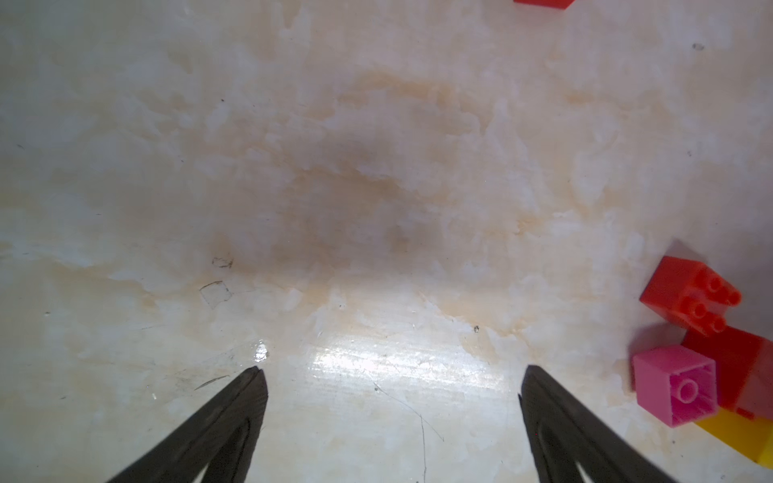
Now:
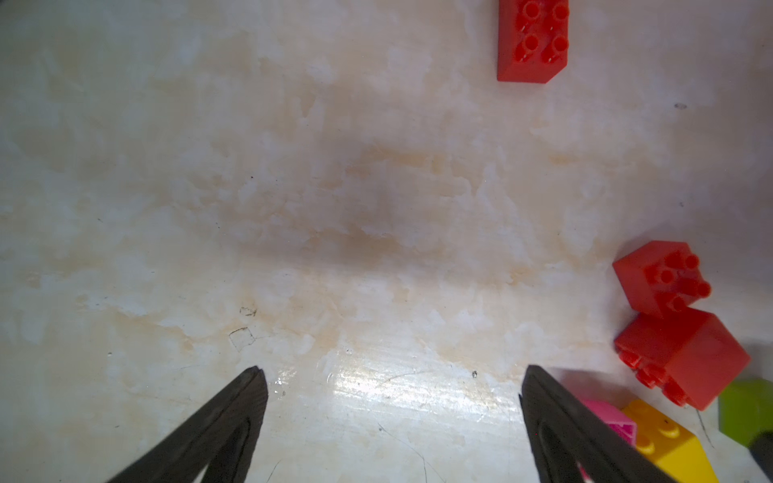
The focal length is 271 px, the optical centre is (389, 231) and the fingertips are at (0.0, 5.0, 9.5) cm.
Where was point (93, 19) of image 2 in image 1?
out of view
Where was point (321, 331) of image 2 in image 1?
[310, 285]
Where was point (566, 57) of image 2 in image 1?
out of view
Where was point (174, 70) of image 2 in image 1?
out of view
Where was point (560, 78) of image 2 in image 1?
[580, 5]
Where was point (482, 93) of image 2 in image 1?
[497, 15]
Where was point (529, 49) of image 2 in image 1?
out of view
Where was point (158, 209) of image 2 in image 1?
[102, 136]
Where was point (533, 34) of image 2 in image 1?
out of view
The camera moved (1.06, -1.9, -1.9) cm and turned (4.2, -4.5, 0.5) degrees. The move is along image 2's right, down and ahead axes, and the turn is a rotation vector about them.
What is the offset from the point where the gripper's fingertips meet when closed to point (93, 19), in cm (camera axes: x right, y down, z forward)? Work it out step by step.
Same point in image 1: out of view, so can't triangulate
Estimated depth ≈ 15.5 cm
Right of the camera ≈ -17.1 cm
Down from the camera ≈ -11.4 cm
From the fingertips = (right, down, depth) - fingertips = (-17.1, -11.4, 15.5) - (0.0, 5.0, 9.5) = (-17.1, -16.4, 6.0) cm
Would the fingertips close on that exact spot? no
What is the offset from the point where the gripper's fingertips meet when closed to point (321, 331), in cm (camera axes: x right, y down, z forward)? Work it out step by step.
Same point in image 1: (310, 285)
Lens distortion: small, but non-square pixels can throw off triangulation
Estimated depth ≈ 16.4 cm
Right of the camera ≈ -4.1 cm
Down from the camera ≈ 5.7 cm
From the fingertips = (right, down, depth) - fingertips = (-4.1, 5.7, 16.4) - (0.0, 5.0, 9.5) = (-4.1, 0.7, 6.9) cm
Would the fingertips close on that exact spot? no
